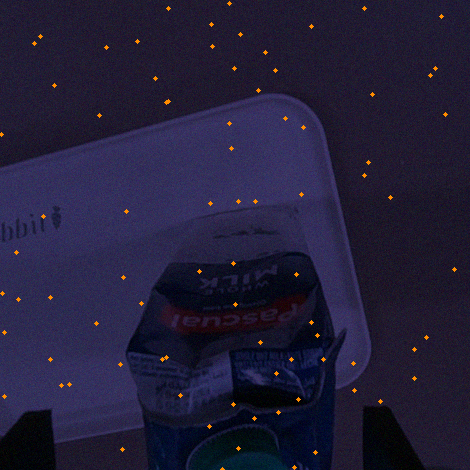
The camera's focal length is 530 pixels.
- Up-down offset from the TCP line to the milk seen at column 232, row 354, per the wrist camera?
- 2.1 centimetres up
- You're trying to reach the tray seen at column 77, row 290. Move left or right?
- Left
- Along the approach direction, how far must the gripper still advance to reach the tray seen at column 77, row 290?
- 21.7 centimetres
